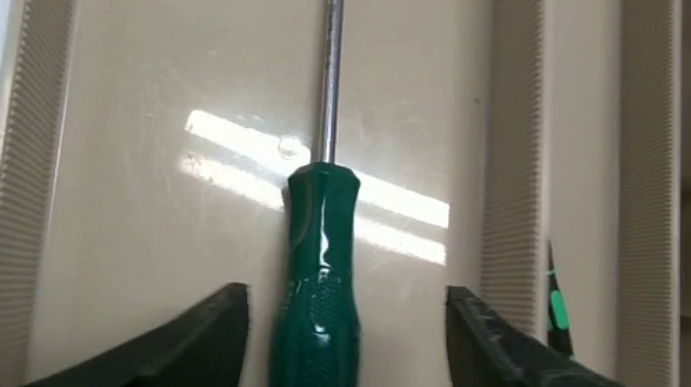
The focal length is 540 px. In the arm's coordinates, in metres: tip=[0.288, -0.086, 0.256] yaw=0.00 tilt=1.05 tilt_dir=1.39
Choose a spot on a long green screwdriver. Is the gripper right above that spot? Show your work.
Long green screwdriver: pixel (315, 344)
Spot straight below the gripper: (327, 298)
Error right in the picture ≈ -0.004 m
Error up in the picture ≈ -0.014 m
Picture right, in the arm's axes = (cos(yaw), sin(yaw)) = (cos(0.00), sin(0.00)) = (1.000, 0.000)
Picture up, in the arm's axes = (-sin(yaw), cos(yaw)) = (0.000, 1.000)
Move = error right × picture right + error up × picture up = -0.004 × (1.000, 0.000) + (-0.014) × (0.000, 1.000) = (-0.004, -0.014) m
Goal = tip + move = (0.288, -0.086) + (-0.004, -0.014) = (0.284, -0.100) m
Distance to move = √((-0.004)² + (-0.014)²) = 0.015 m
Lined up (within 0.02 m)? 0.015 < 0.02, so yes
